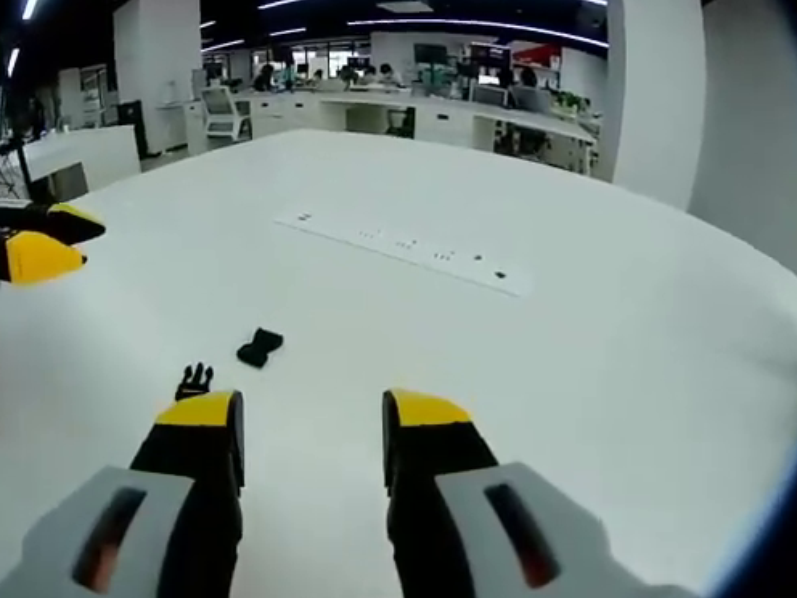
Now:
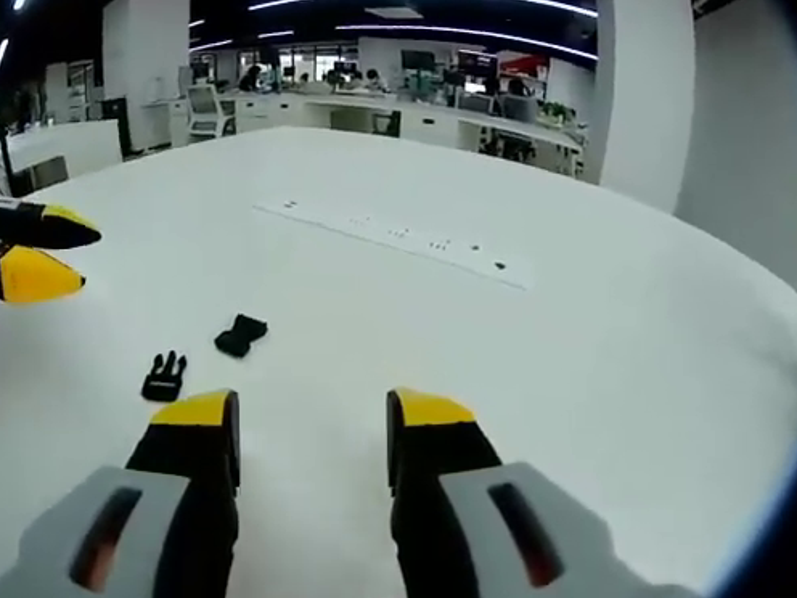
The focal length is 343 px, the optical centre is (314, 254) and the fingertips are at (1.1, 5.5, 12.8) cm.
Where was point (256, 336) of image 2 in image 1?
[273, 348]
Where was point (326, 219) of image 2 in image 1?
[337, 232]
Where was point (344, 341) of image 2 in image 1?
[352, 352]
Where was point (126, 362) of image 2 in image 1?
[147, 377]
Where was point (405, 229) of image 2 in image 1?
[413, 240]
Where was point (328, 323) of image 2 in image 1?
[338, 335]
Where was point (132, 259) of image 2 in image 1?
[149, 272]
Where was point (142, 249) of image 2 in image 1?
[162, 264]
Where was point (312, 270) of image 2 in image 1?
[324, 284]
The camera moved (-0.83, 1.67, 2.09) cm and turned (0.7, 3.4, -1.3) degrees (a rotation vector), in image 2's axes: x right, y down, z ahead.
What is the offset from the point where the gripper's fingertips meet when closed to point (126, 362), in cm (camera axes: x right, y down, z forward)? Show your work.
Match in image 1: (147, 377)
Lens distortion: too large to triangulate
Estimated depth ≈ 17.9 cm
Right of the camera ≈ -11.5 cm
Down from the camera ≈ 6.6 cm
From the fingertips = (right, down, depth) − fingertips = (-11.5, 6.6, 17.9) − (1.1, 5.5, 12.8) = (-12.6, 1.1, 5.1) cm
Would closing now pinch that exact spot? no
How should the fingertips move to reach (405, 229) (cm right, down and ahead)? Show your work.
Match in image 1: (413, 240)
Lens distortion: too large to triangulate
Estimated depth ≈ 34.0 cm
Right of the camera ≈ 9.3 cm
Down from the camera ≈ -2.6 cm
From the fingertips = (right, down, depth) − fingertips = (9.3, -2.6, 34.0) − (1.1, 5.5, 12.8) = (8.2, -8.1, 21.2) cm
Would closing now pinch that exact spot? no
